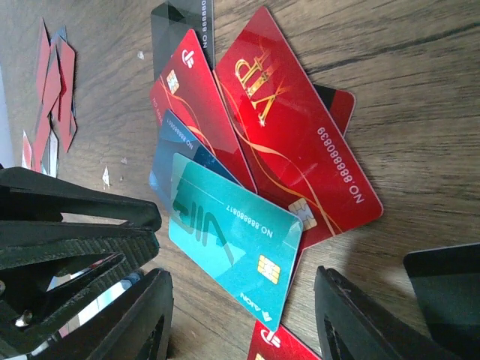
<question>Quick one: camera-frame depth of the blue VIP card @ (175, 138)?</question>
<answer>6.2 inches</answer>
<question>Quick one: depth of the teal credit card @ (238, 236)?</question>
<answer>5.1 inches</answer>
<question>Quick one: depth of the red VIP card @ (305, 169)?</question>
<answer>4.0 inches</answer>
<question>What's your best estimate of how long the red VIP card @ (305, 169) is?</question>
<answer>3.3 inches</answer>
